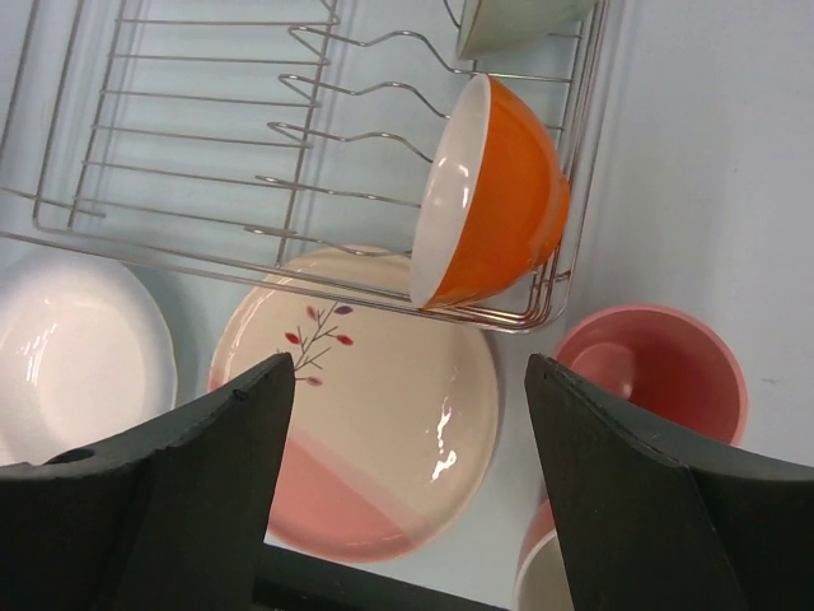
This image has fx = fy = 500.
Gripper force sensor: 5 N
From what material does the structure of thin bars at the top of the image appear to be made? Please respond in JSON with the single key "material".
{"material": "metal"}
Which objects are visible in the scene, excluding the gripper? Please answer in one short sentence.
A wire dish rack, an orange bowl, a decorated plate, a white dish, two pinkish cups and a pale green item are visible.
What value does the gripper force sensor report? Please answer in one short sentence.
The gripper force sensor reports 5 N.
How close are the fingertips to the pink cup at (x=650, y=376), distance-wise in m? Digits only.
0.195
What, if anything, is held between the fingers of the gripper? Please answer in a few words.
Nothing is held.
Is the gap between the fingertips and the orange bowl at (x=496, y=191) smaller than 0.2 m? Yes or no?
Yes
